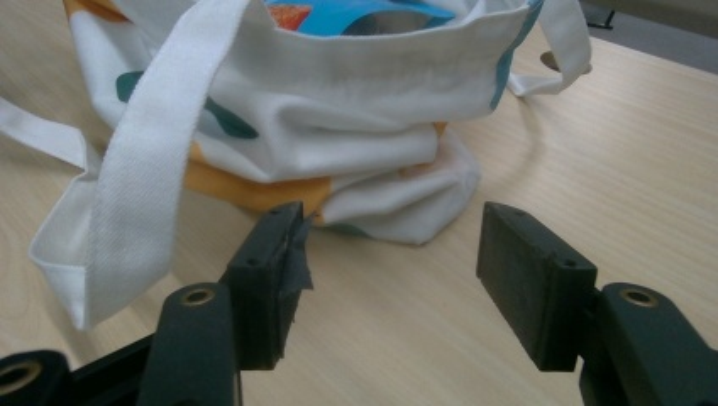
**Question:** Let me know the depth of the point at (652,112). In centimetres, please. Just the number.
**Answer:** 32

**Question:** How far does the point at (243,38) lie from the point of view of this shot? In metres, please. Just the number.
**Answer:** 0.14

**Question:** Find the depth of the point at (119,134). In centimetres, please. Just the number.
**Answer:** 11

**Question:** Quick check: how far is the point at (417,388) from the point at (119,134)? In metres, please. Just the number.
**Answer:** 0.15

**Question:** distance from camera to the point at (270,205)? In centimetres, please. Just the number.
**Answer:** 17

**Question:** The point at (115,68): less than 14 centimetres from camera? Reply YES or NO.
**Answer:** NO

